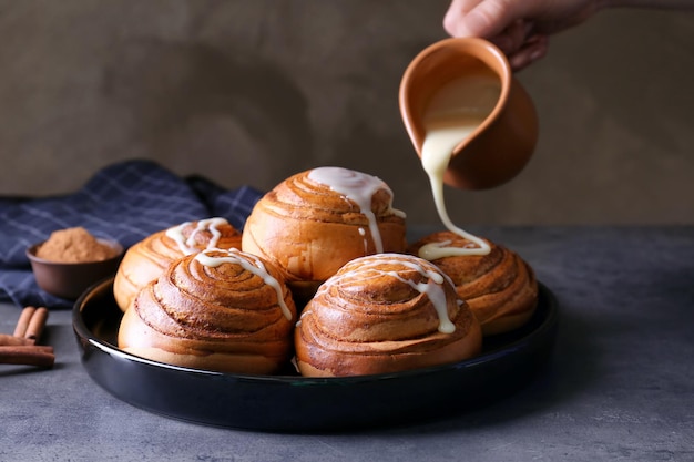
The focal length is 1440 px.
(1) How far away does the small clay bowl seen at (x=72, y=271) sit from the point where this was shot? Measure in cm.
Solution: 95.0 cm
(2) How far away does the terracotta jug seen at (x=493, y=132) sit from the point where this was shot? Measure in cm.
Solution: 83.9 cm
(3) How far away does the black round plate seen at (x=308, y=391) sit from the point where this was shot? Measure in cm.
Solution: 72.7 cm
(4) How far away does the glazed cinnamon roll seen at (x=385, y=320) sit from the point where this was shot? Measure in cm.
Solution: 74.9 cm
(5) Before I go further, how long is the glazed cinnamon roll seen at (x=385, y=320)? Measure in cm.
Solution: 9.2 cm
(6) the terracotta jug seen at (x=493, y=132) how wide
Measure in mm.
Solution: 74 mm
